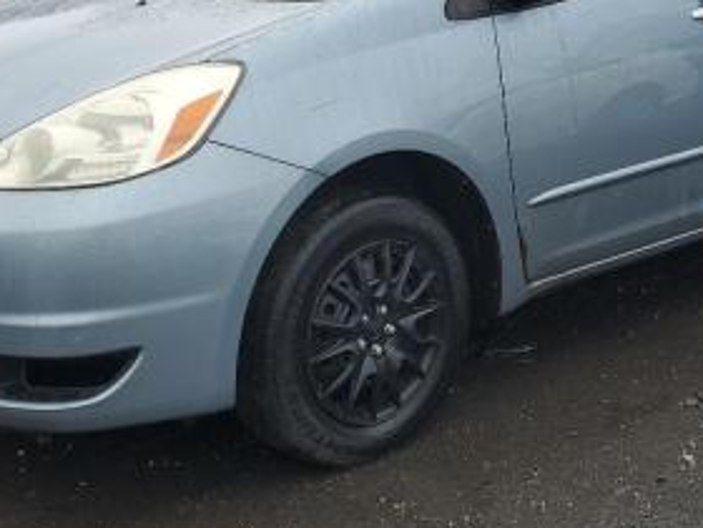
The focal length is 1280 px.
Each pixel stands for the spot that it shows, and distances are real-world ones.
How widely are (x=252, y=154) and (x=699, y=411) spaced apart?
1672 mm

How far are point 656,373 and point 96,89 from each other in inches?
81.4

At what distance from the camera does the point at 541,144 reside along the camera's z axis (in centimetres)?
368

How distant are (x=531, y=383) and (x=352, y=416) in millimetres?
863

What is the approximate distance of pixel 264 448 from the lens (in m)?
3.64

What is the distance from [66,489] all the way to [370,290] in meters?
0.97

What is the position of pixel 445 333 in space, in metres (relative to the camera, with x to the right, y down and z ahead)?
(0.27, 0.19, 3.64)

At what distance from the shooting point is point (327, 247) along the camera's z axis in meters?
3.28

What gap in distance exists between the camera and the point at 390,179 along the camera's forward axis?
348 centimetres

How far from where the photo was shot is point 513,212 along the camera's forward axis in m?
3.66

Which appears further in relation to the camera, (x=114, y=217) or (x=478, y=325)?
(x=478, y=325)

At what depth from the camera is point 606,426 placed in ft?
12.5

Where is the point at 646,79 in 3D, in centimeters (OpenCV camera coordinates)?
(93, -58, 394)

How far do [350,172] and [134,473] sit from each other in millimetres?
1020

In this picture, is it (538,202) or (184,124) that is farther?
(538,202)

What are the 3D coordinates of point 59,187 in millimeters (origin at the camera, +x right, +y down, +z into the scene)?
(-681, -181, 3022)

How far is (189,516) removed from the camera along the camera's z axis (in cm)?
334

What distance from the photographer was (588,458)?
3602 millimetres

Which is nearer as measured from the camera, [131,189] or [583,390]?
[131,189]

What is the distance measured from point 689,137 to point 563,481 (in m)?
1.30

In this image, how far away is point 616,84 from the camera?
3.85 metres
